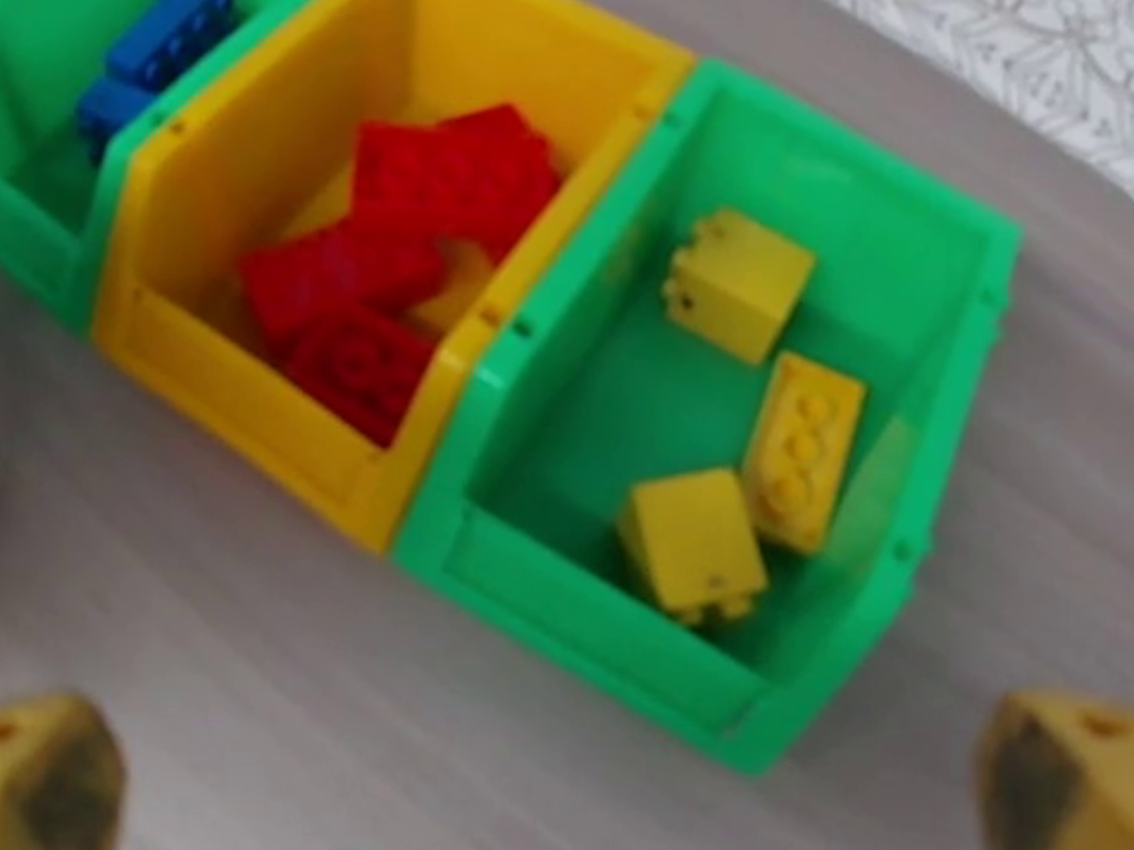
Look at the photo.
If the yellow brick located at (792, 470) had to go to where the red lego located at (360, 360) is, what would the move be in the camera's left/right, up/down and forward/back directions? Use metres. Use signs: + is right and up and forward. -0.137, 0.036, -0.002
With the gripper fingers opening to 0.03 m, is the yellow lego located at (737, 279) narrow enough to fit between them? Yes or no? No.
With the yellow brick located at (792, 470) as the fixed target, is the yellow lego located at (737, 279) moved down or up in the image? down
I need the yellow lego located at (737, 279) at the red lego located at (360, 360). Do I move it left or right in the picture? left
